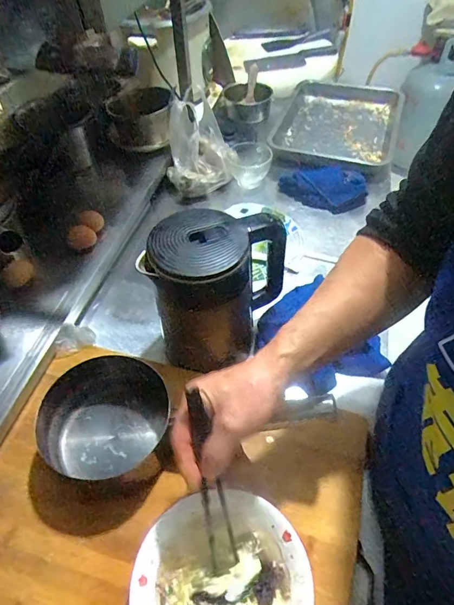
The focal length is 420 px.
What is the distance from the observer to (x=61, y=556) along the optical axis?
488 mm

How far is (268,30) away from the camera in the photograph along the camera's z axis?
1.570 m

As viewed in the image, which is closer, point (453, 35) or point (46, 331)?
point (46, 331)

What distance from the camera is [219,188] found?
3.185ft

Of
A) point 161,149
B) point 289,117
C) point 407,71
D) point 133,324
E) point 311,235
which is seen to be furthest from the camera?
point 407,71

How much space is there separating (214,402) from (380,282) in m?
0.206

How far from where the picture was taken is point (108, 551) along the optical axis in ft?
1.598

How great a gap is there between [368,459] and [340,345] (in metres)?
0.203

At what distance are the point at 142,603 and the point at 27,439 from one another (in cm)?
27.4

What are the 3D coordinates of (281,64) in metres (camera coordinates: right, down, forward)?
(0.184, -0.797, 1.398)

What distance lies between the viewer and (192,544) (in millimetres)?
451

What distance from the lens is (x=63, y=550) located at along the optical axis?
0.492 m

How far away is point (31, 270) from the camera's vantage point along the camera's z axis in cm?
72.8

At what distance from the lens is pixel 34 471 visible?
0.550m

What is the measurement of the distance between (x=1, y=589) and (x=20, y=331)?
1.089 ft

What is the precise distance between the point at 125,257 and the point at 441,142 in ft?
1.977

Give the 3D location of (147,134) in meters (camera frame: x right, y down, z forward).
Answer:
(-0.187, -0.394, 0.981)

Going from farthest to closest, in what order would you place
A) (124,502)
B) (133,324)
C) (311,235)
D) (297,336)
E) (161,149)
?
1. (161,149)
2. (311,235)
3. (133,324)
4. (124,502)
5. (297,336)

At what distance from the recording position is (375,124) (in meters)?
1.187

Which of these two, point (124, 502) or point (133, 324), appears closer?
point (124, 502)

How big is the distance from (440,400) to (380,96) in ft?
4.022

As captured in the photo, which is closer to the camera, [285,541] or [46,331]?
[285,541]

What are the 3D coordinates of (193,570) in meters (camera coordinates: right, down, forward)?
(-0.036, 0.283, 0.442)
